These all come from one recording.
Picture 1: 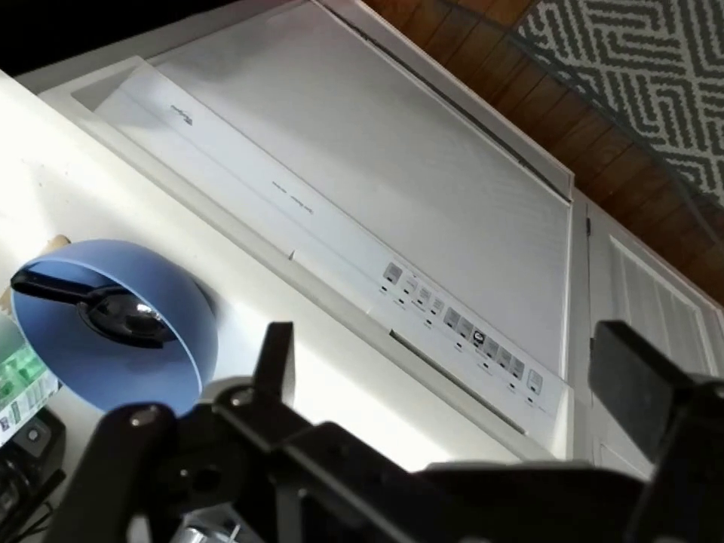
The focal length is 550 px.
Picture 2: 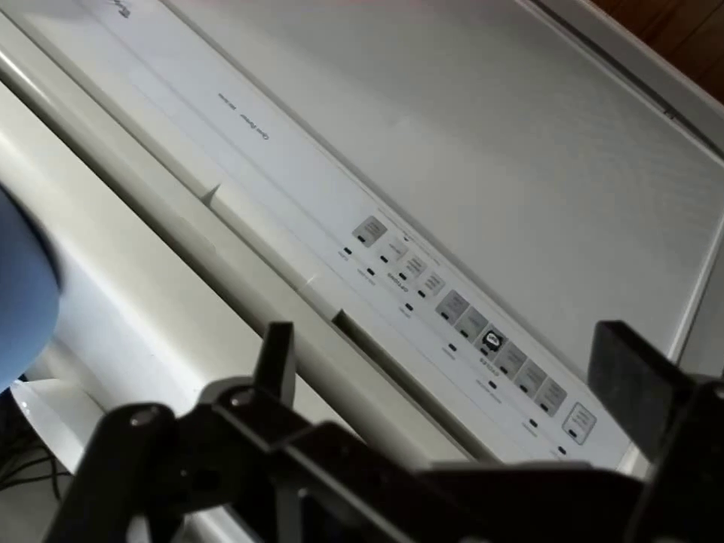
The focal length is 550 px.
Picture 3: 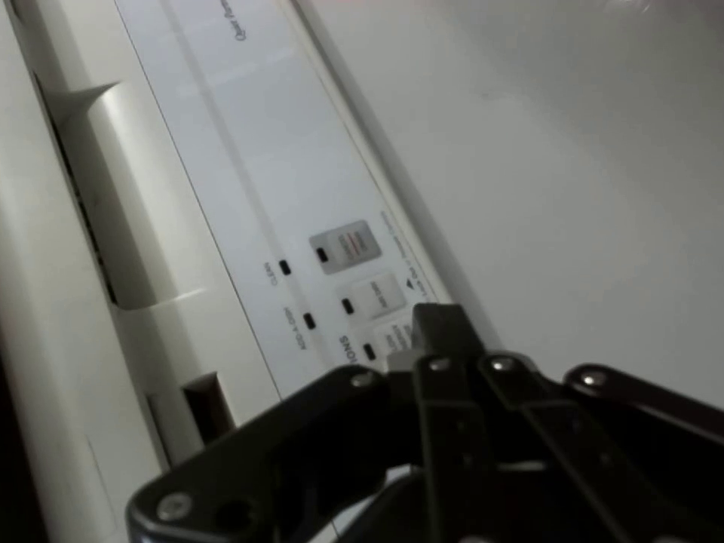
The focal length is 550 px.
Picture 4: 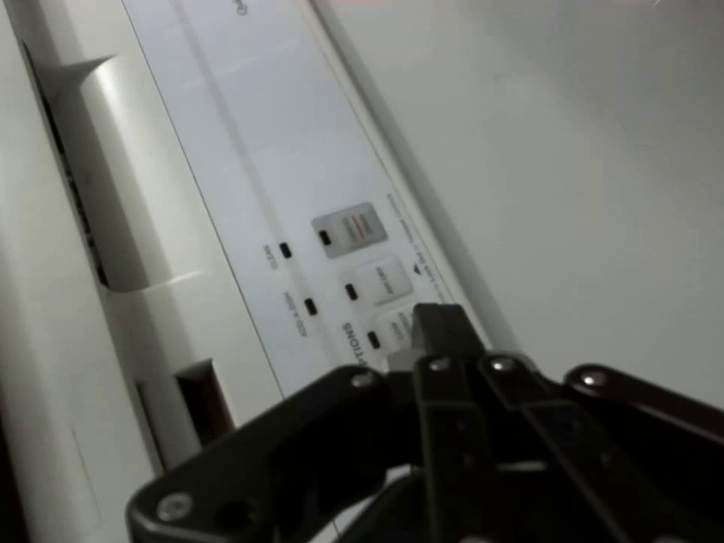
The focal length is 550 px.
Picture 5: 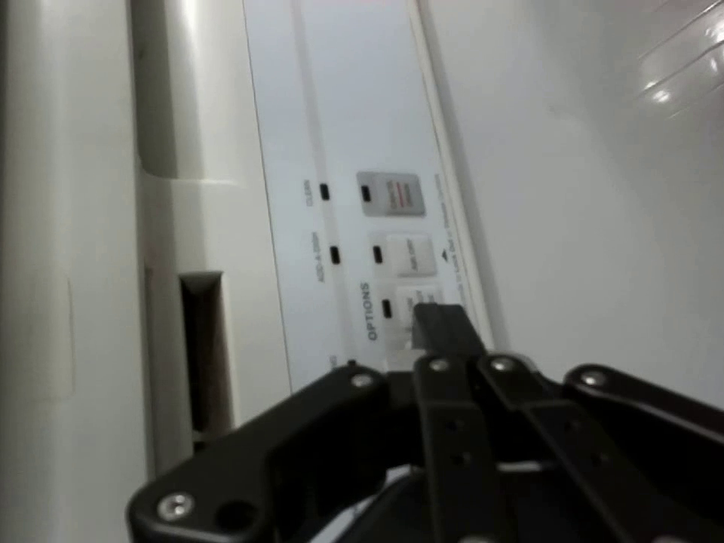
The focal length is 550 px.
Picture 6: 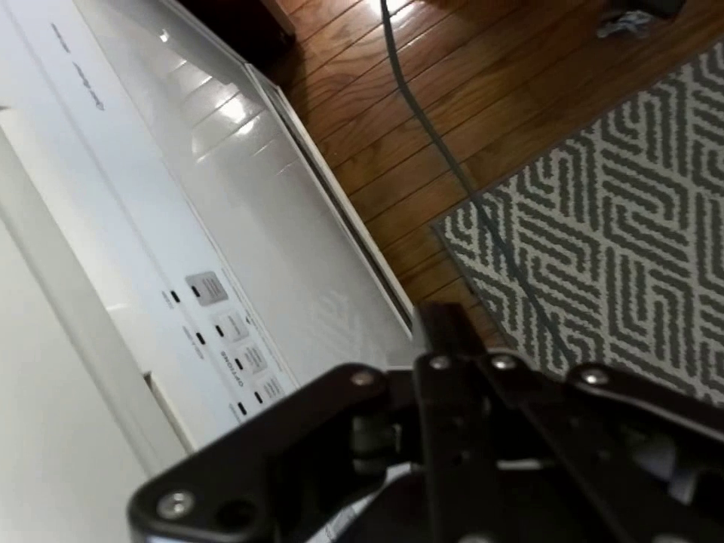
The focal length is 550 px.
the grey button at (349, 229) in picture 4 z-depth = 19.9 centimetres
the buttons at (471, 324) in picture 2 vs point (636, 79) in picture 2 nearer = The buttons at (471, 324) in picture 2
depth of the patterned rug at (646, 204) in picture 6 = 94.1 centimetres
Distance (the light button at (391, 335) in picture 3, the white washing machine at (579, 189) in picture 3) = 15.2 centimetres
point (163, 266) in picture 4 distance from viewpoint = 18.0 centimetres
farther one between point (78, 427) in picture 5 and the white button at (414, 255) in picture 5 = The white button at (414, 255) in picture 5
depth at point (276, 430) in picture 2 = 10.2 centimetres
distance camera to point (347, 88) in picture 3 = 25.6 centimetres
